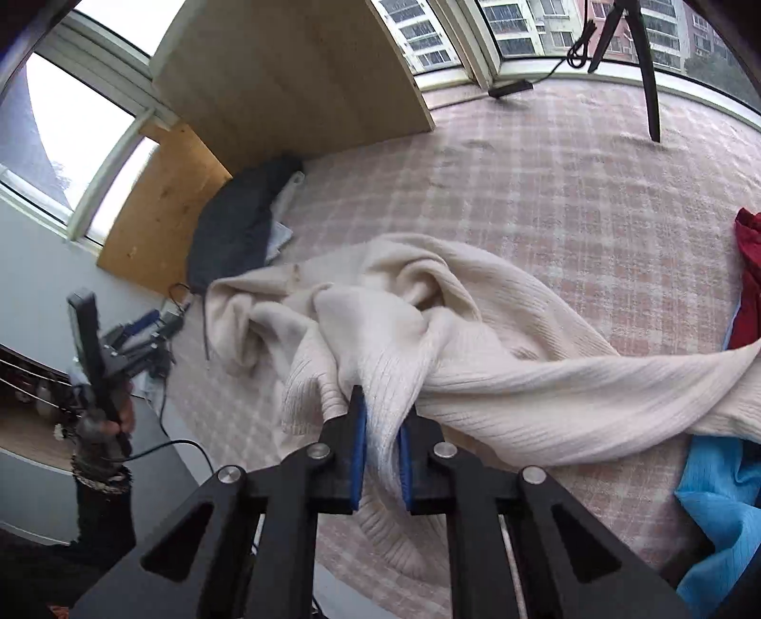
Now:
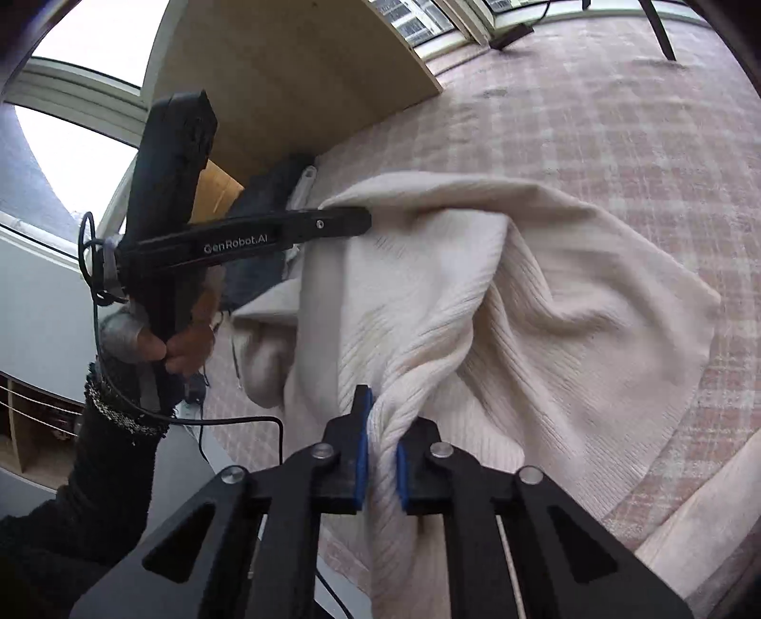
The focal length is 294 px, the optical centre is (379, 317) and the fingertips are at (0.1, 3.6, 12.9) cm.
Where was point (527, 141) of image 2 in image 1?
[495, 201]
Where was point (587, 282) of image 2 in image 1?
[516, 331]
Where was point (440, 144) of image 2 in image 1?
[420, 184]
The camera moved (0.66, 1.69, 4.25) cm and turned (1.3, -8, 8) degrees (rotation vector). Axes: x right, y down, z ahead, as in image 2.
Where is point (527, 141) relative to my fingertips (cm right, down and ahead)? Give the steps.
In image 1: (495, 201)
Lens distortion: too large to triangulate
Estimated depth ≈ 15.6 cm
Right of the camera ≈ 10.1 cm
Down from the camera ≈ -12.0 cm
Offset = (right, down, depth) - fingertips = (10.1, -12.0, 15.6) - (0.1, 3.6, 12.9) = (10.0, -15.6, 2.7) cm
Between the fingers? no
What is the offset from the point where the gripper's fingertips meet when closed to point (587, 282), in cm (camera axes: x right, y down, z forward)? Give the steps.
In image 1: (516, 331)
Lens distortion: too large to triangulate
Estimated depth ≈ 11.7 cm
Right of the camera ≈ 10.2 cm
Down from the camera ≈ -1.7 cm
Offset = (right, down, depth) - fingertips = (10.2, -1.7, 11.7) - (0.1, 3.6, 12.9) = (10.1, -5.3, -1.2) cm
Between the fingers? no
